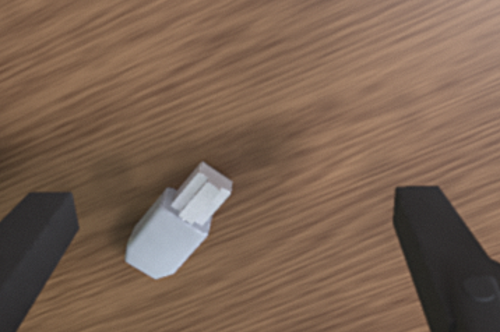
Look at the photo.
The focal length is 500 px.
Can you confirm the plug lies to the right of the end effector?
Nope.
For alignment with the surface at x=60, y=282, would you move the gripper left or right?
I'm going with left.
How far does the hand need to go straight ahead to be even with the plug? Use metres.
Around 0.031 m forward.
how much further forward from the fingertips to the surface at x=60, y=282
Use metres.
0.043 m forward.
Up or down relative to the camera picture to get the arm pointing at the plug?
The answer is down.
